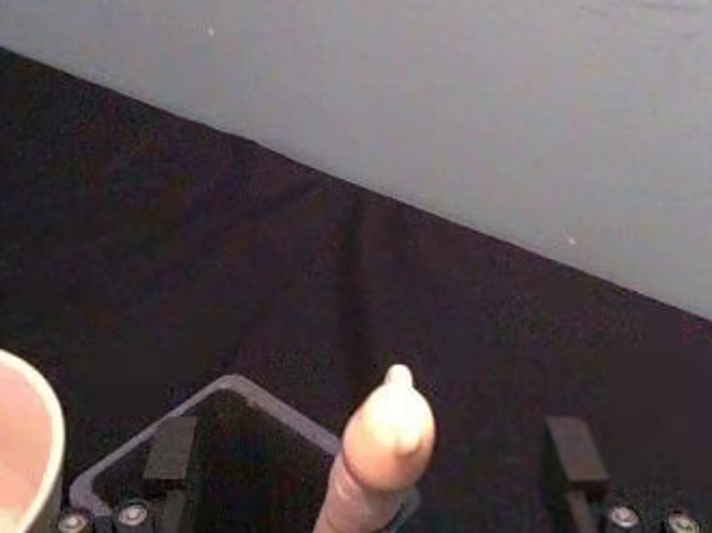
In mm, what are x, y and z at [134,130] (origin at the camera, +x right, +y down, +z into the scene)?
(-167, -103, 629)

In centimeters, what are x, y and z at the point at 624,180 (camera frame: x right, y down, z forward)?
(13.8, -4.5, 43.8)

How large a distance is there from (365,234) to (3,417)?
0.242 m

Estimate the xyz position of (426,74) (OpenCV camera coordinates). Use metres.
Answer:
(0.041, -0.112, 0.488)

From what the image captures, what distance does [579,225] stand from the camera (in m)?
0.469

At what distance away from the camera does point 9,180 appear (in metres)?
0.571

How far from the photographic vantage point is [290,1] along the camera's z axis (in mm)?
530

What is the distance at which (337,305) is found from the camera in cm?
45.1

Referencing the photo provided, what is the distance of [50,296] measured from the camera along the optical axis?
46.4 centimetres

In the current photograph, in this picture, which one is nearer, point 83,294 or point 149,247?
point 83,294

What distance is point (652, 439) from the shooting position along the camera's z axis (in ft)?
1.227

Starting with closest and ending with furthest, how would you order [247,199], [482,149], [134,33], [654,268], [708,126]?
[708,126] → [654,268] → [482,149] → [247,199] → [134,33]

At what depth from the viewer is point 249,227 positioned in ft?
1.680

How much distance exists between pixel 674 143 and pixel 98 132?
41.2 centimetres

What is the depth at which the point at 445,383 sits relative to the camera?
1.328 ft

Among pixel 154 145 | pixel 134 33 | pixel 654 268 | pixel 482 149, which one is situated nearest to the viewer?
pixel 654 268

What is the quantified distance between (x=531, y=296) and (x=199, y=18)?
316mm

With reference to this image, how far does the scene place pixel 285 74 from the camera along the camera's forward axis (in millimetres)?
564

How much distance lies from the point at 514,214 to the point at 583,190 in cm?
4.9

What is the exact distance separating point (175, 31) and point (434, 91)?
0.768 ft

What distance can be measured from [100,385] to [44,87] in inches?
15.30

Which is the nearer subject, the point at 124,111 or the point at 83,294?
the point at 83,294

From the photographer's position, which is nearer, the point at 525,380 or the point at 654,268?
the point at 525,380
